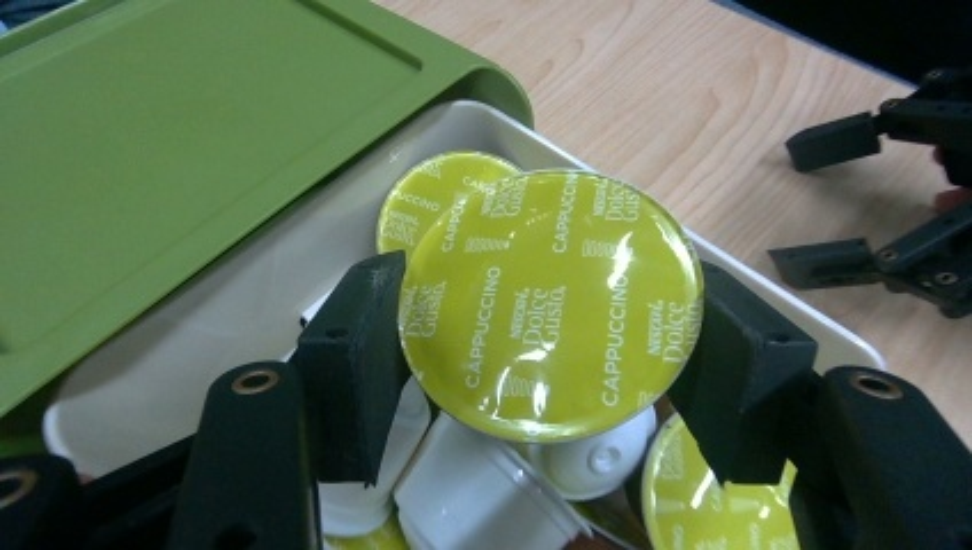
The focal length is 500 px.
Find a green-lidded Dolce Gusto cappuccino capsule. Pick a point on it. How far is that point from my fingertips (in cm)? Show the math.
Where the fingertips would meet: at (528, 308), depth ≈ 11.4 cm
Green-lidded Dolce Gusto cappuccino capsule: at (450, 175), depth ≈ 14.9 cm
Forward = object depth − fingertip depth = 14.9 − 11.4 = 3.5 cm
Right of the fingertips ≈ -2.0 cm
Down from the fingertips ≈ -3.8 cm
Straight-line distance = √(forward² + right² + down²) = √(3.5² + (-2.0)² + (-3.8)²) = 5.5 cm
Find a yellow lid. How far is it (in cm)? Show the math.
Position in the image: (551, 310)
Edges: (402, 305), (700, 305)
Size in the image = 700 − 402 = 298 px
Physical size ≈ 5.2 cm
Depth = focal length × physical size ÷ size in the image = 500 × 5.2 ÷ 298 = 8.7 cm
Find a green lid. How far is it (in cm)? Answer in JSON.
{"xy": [186, 106], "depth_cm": 13.8}
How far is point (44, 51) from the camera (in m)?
0.157
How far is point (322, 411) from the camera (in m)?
0.074
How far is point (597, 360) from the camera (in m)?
0.080
